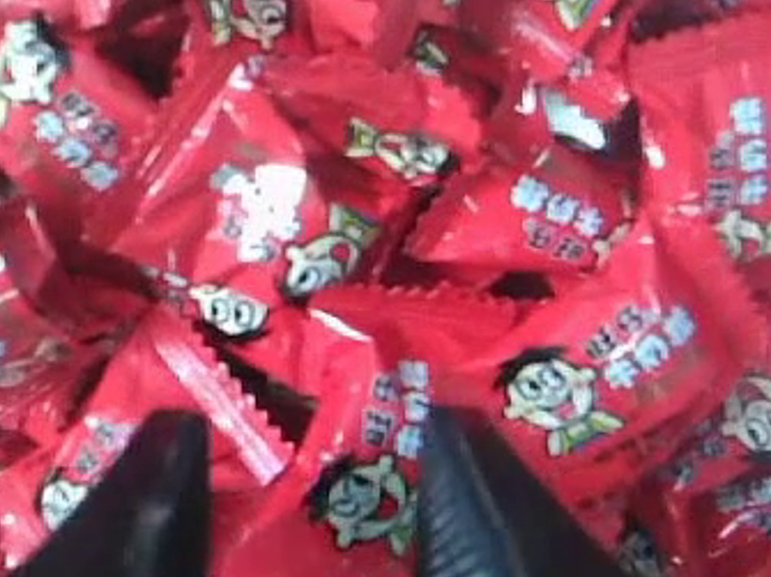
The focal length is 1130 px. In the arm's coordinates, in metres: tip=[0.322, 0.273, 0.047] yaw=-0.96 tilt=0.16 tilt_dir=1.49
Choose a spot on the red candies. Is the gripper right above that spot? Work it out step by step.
Red candies: at (279, 212)
Where the gripper would land: (338, 388)
Offset right in the image ≈ -0.009 m
Offset up in the image ≈ 0.021 m
Image right, in the arm's axes = (cos(yaw), sin(yaw)) = (cos(-0.96), sin(-0.96)) = (0.574, -0.819)
Image up, in the arm's axes = (-sin(yaw), cos(yaw)) = (0.819, 0.574)
Move = offset right * image right + offset up * image up = -0.009 * (0.574, -0.819) + 0.021 * (0.819, 0.574) = (0.012, 0.019) m
Target = tip + move = (0.322, 0.273) + (0.012, 0.019) = (0.334, 0.292) m
Distance to move = sqrt(0.012^2 + 0.019^2) = 0.022 m
Lined up (within 0.02 m)? 0.022 >= 0.02, so no
